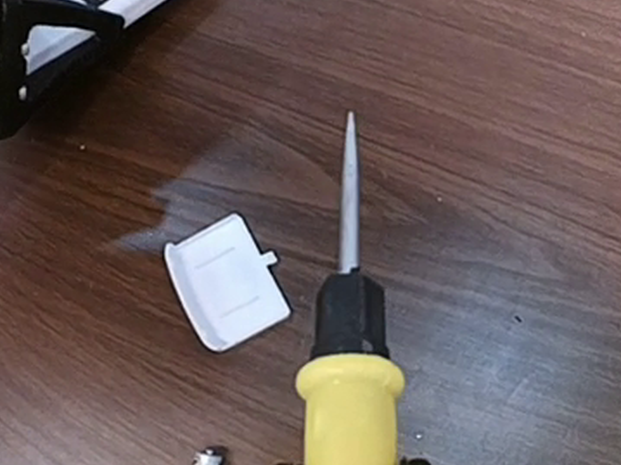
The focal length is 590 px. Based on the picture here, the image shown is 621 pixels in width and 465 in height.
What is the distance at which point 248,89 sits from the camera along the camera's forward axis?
26.6 centimetres

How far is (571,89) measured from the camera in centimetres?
24.2

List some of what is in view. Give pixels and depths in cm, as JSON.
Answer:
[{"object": "screwdriver", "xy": [348, 351], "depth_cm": 9.7}]

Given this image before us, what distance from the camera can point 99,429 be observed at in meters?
0.220

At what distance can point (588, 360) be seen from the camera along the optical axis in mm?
202

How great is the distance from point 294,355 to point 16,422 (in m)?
0.127

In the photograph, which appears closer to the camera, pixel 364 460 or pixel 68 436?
pixel 364 460

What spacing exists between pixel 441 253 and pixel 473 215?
0.021 meters

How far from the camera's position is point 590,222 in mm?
220

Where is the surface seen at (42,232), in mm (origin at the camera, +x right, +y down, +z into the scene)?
(-125, 2, 256)

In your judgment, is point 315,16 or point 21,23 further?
point 315,16

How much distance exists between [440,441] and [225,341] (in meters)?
0.089

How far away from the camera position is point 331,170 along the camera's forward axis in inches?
9.65

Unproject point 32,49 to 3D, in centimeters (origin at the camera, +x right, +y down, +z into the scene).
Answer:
(-13.0, -8.2, 24.2)

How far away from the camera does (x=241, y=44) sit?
276mm

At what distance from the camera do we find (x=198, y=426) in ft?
0.709

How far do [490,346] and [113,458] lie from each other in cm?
15.3

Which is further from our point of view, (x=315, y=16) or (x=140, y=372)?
(x=315, y=16)
